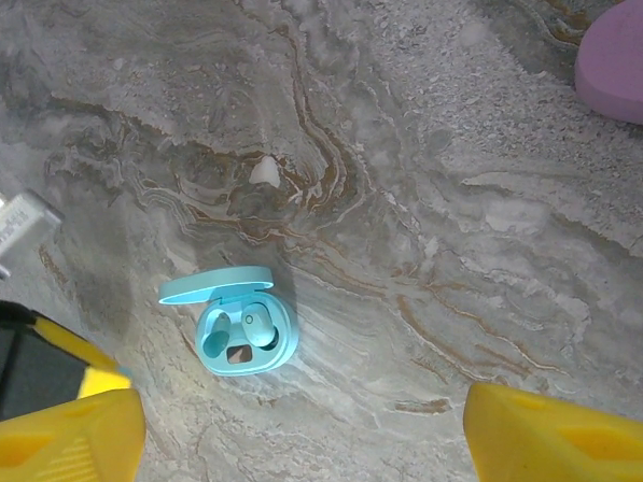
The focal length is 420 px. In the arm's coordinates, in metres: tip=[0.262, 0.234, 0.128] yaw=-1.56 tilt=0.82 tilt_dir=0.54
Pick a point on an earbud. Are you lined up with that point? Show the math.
Earbud: at (259, 327)
Going straight down, the gripper lands at: (422, 376)
Error right in the image ≈ -0.071 m
Error up in the image ≈ 0.024 m
Image right, in the arm's axes = (cos(yaw), sin(yaw)) = (cos(-1.56), sin(-1.56)) = (0.011, -1.000)
Image up, in the arm's axes = (-sin(yaw), cos(yaw)) = (1.000, 0.011)
Move = error right × image right + error up × image up = -0.071 × (0.011, -1.000) + 0.024 × (1.000, 0.011) = (0.023, 0.071) m
New position = tip + move = (0.262, 0.234) + (0.023, 0.071) = (0.285, 0.305) m
Distance to move = √(0.023² + 0.071²) = 0.075 m
Lined up (within 0.02 m)? 0.075 ≥ 0.02, so no
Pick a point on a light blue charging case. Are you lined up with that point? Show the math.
Light blue charging case: at (225, 350)
Going straight down, the gripper lands at: (422, 376)
Error right in the image ≈ -0.095 m
Error up in the image ≈ 0.014 m
Image right, in the arm's axes = (cos(yaw), sin(yaw)) = (cos(-1.56), sin(-1.56)) = (0.011, -1.000)
Image up, in the arm's axes = (-sin(yaw), cos(yaw)) = (1.000, 0.011)
Move = error right × image right + error up × image up = -0.095 × (0.011, -1.000) + 0.014 × (1.000, 0.011) = (0.013, 0.095) m
New position = tip + move = (0.262, 0.234) + (0.013, 0.095) = (0.275, 0.329) m
Distance to move = √(0.013² + 0.095²) = 0.096 m
Lined up (within 0.02 m)? 0.096 ≥ 0.02, so no
